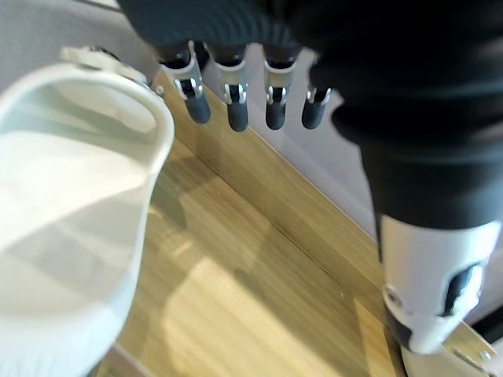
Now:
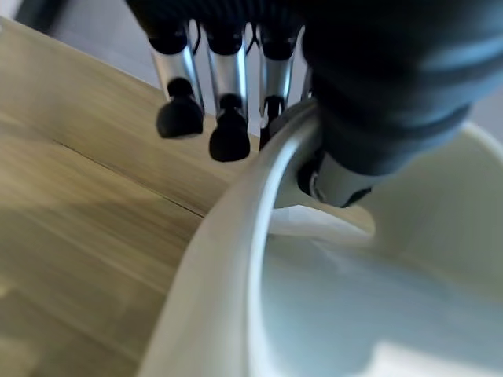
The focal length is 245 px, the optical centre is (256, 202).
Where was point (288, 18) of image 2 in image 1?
on the gripper
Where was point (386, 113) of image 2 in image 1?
on the gripper
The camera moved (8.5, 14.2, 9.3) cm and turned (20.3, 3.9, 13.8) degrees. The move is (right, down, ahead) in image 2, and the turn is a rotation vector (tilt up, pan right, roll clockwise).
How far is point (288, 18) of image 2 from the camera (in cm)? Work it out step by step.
In image 1: it moves with the camera, so can't triangulate
Estimated depth ≈ 9.2 cm
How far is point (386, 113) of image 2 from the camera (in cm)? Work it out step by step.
In image 1: it moves with the camera, so can't triangulate
Estimated depth ≈ 5.6 cm
